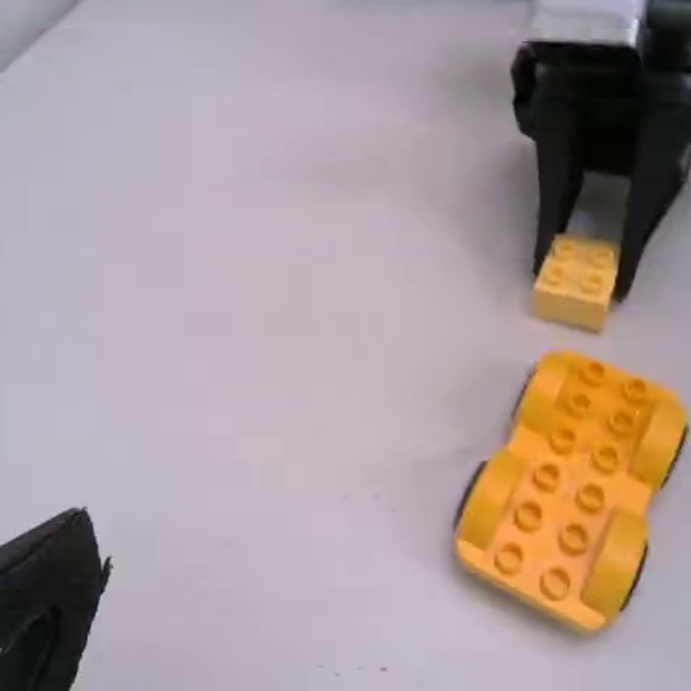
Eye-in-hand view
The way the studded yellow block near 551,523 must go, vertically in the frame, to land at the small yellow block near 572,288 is up.
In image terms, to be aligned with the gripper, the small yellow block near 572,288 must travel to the left.
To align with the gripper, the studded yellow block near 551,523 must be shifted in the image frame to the left.
